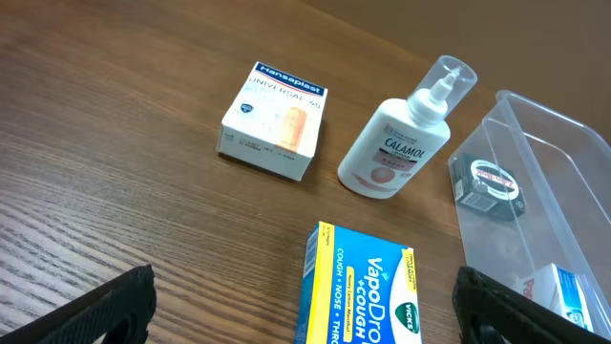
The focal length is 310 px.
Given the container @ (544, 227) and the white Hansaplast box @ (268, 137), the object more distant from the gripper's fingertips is the container.
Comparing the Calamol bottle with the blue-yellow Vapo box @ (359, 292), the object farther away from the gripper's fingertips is the Calamol bottle.
